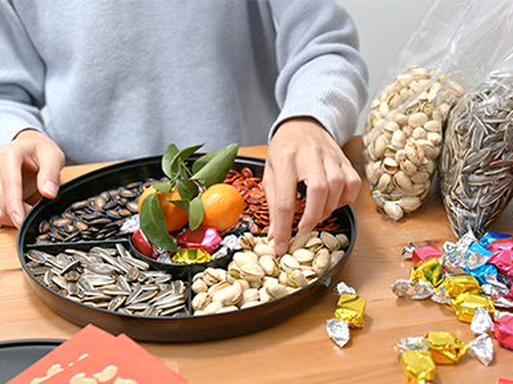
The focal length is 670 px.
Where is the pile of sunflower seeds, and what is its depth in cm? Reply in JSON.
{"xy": [109, 281], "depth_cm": 59.6}
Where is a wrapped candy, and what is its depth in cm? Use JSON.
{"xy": [346, 314], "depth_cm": 56.5}
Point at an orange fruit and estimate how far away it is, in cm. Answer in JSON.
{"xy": [168, 207], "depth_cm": 65.2}
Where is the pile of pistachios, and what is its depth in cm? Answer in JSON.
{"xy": [266, 271], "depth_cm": 60.9}
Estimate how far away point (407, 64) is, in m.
0.732
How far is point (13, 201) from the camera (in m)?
0.693
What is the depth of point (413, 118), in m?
0.694
